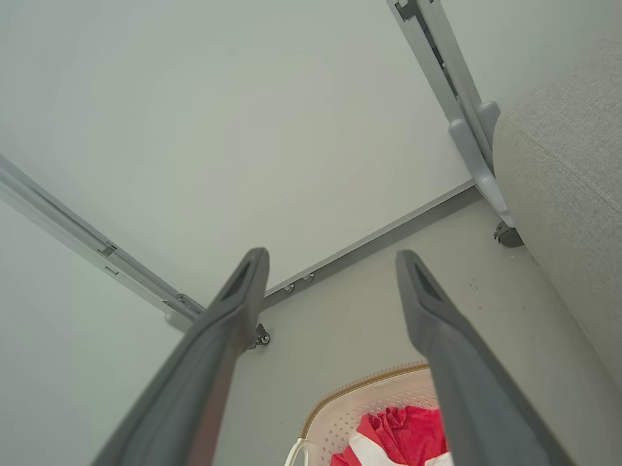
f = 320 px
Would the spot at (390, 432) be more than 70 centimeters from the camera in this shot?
no
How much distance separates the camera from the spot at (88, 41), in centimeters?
About 64.9 centimeters from the camera.
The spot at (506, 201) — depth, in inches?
19.6 inches or so.
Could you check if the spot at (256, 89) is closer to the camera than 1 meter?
yes
